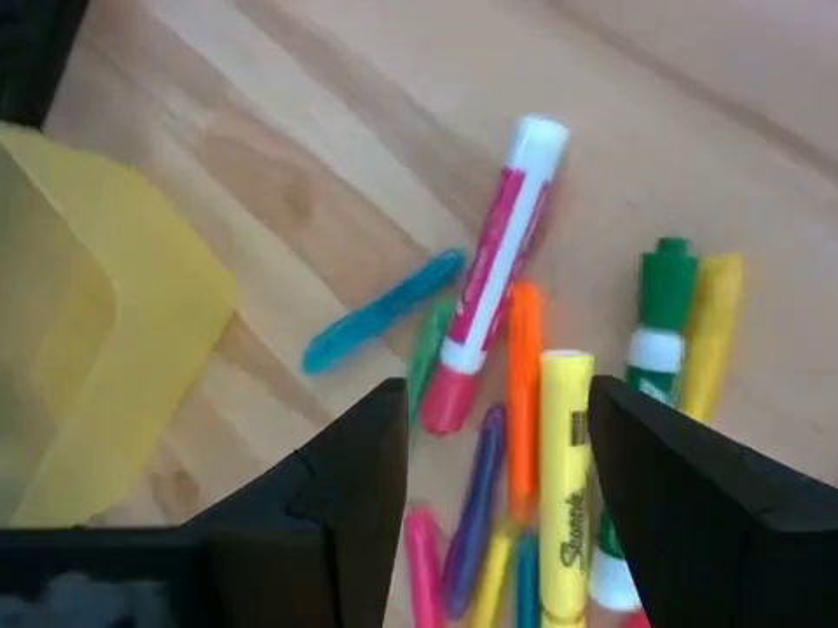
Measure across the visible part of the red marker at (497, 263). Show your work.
Real size ≈ 12.1 cm
Edges: (438, 435), (547, 119)
Size in pixels = sqrt((547 - 438)^2 + (435 - 119)^2) = 334 px
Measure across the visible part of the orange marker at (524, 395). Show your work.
Real size ≈ 9.1 cm
Edges: (522, 524), (526, 283)
Size in pixels = sqrt((526 - 522)^2 + (524 - 283)^2) = 241 px
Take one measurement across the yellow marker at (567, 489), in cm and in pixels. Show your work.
Real size ≈ 1.6 cm
Edges: (540, 489), (585, 489)
Size in pixels = 585 - 540 = 45 px
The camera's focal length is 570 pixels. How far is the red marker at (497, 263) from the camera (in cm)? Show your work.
Distance = focal length * real size / size in pixels = 570 * 12.1 / 334 = 20.6 cm
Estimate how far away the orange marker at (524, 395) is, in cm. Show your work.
Distance = focal length * real size / size in pixels = 570 * 9.1 / 241 = 21.5 cm
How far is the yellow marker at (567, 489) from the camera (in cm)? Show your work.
Distance = focal length * real size / size in pixels = 570 * 1.6 / 45 = 20.3 cm
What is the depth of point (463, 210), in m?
0.22
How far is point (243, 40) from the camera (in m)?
0.26
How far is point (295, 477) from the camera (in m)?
0.07
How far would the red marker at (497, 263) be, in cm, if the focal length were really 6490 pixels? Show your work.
Distance = focal length * real size / size in pixels = 6490 * 12.1 / 334 = 235.1 cm
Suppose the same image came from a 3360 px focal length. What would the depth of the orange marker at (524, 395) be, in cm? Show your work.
Distance = focal length * real size / size in pixels = 3360 * 9.1 / 241 = 126.9 cm
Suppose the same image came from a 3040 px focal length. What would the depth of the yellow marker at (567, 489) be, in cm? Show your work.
Distance = focal length * real size / size in pixels = 3040 * 1.6 / 45 = 108.1 cm
